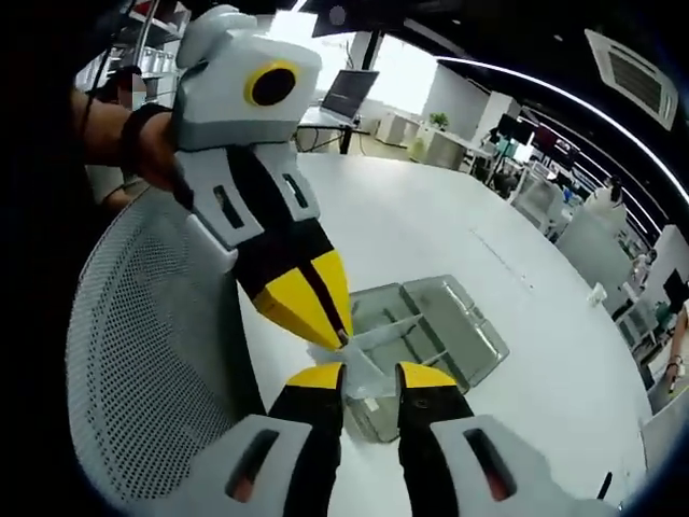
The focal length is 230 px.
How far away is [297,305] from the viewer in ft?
0.309

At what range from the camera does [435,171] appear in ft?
3.103

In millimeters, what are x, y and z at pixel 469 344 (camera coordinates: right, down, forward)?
(149, 116, 273)

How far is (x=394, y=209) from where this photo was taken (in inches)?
21.21

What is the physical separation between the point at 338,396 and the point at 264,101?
0.432 feet

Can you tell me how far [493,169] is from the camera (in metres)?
3.476

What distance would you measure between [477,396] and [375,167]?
2.383 feet

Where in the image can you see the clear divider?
[361, 362]

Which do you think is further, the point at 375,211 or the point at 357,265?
the point at 375,211

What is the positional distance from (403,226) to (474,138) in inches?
244.67

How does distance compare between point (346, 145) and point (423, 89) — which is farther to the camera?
point (423, 89)

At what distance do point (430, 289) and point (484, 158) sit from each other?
14.346 feet

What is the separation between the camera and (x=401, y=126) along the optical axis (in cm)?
394.4

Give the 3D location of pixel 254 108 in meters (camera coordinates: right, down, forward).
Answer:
(-0.051, -0.073, 0.082)

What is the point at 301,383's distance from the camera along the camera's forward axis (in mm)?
80

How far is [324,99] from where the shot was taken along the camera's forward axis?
0.879 meters

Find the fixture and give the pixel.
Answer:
(437,323)

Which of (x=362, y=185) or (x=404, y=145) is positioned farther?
(x=404, y=145)

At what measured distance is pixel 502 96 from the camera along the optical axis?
384.4 centimetres
